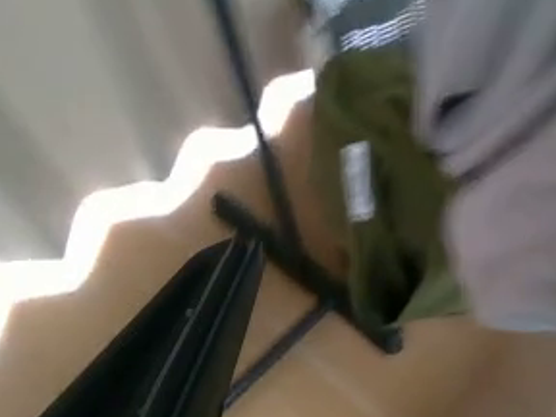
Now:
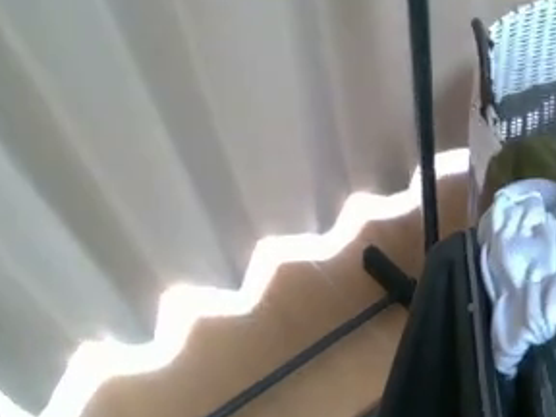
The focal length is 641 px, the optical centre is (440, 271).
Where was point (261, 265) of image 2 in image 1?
[87, 228]
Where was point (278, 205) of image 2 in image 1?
[99, 159]
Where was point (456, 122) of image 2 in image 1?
[306, 37]
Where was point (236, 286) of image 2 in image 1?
[59, 255]
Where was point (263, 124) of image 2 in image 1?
[43, 56]
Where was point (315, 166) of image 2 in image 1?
[131, 104]
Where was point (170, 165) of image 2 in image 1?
out of view
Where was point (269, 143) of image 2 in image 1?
[58, 80]
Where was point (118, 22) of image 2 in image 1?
out of view
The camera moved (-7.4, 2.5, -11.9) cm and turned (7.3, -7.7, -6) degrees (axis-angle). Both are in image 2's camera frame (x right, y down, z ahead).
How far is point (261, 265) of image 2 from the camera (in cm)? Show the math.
In image 1: (87, 228)
Lens distortion: small
Without the rotation = (87, 228) rotated by (-7.3, 7.7, 6) degrees = (195, 280)
Shift in x = 195 - 261 = -66 px
Pixels from centre = 195 - 440 = -245 px
Depth = (focal length * move right - pixels from centre * move ahead) / shift = (641 * (-7.4) - (-245) * (-11.9)) / (-66) = (-4743.4 - 2915.5) / (-66) = -7658.9 / (-66) = 116.0 cm
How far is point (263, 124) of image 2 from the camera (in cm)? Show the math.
In image 1: (43, 56)
Lens distortion: small
Without the rotation = (43, 56) rotated by (-7.3, 7.7, 6) degrees = (182, 123)
Shift in x = 182 - 263 = -81 px
Pixels from centre = 182 - 440 = -258 px
Depth = (focal length * move right - pixels from centre * move ahead) / shift = (641 * (-7.4) - (-258) * (-11.9)) / (-81) = (-4743.4 - 3070.2) / (-81) = -7813.6 / (-81) = 96.5 cm
